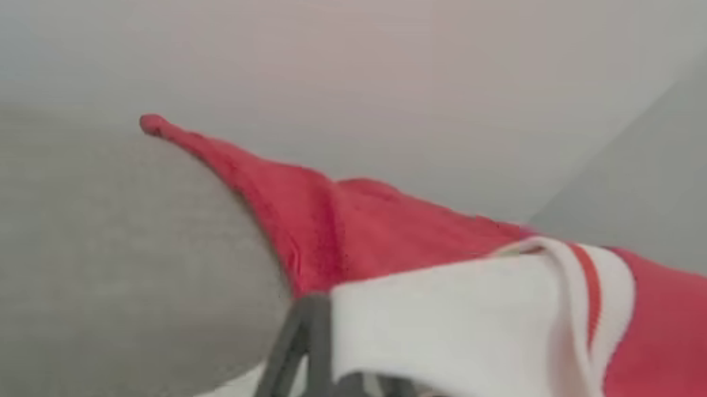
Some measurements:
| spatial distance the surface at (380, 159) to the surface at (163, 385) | 15 inches |
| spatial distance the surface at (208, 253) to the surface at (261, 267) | 1 inch |
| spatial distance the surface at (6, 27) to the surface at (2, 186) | 7 inches |
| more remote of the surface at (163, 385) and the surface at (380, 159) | the surface at (380, 159) |
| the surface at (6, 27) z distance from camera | 16 inches |
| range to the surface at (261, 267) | 12 inches |
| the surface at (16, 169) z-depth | 11 inches |
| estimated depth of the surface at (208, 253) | 12 inches |
